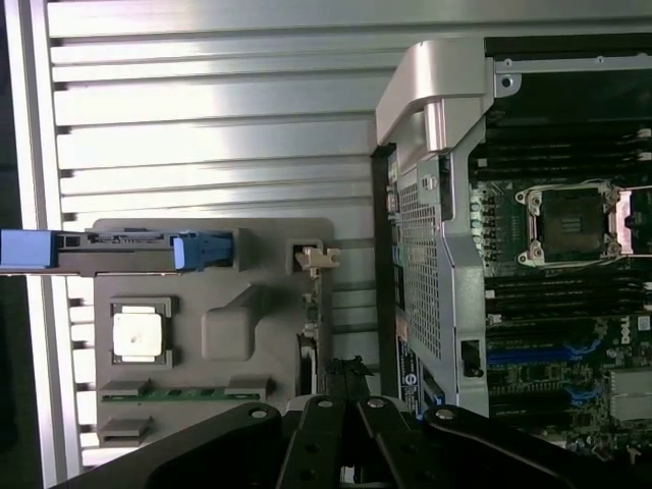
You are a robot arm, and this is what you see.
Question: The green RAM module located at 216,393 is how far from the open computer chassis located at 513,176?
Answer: 32.9 centimeters

